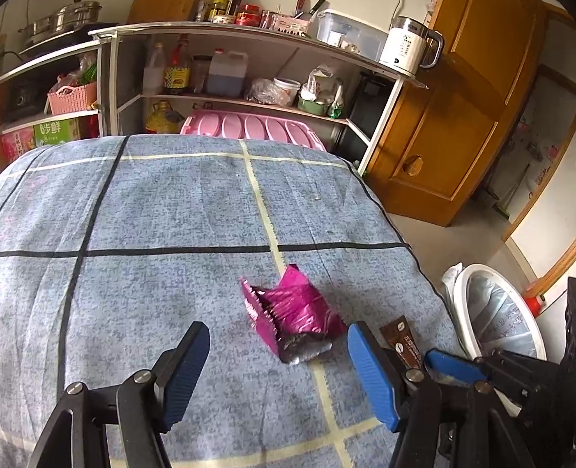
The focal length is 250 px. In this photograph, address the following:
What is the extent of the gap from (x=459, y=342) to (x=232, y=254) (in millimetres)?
236

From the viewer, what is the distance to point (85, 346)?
0.359 feet

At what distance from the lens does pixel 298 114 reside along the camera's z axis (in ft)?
3.709

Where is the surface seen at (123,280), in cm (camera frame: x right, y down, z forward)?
(-12.0, 3.1, 15.4)

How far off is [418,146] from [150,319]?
130.4cm

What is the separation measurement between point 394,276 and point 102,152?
0.380 metres

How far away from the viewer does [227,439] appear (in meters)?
0.101

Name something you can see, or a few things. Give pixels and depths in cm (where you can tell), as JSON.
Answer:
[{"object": "white kettle", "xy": [407, 47]}, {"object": "wooden door", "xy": [468, 103], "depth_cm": 89.6}, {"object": "pale floor", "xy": [477, 226], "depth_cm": 179.5}, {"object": "tabletop", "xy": [160, 201], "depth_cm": 22.3}]

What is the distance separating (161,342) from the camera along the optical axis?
0.132 metres

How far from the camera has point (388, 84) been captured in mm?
1054

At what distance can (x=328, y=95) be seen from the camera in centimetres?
103.7

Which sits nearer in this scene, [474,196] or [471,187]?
[471,187]

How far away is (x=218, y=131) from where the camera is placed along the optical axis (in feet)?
2.755

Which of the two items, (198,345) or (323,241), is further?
(323,241)

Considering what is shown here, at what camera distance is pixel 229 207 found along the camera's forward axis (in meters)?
0.241

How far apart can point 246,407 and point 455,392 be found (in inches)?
4.38

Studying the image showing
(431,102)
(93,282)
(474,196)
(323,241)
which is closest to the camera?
(93,282)

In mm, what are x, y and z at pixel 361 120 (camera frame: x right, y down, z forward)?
(352, -552, 1097)
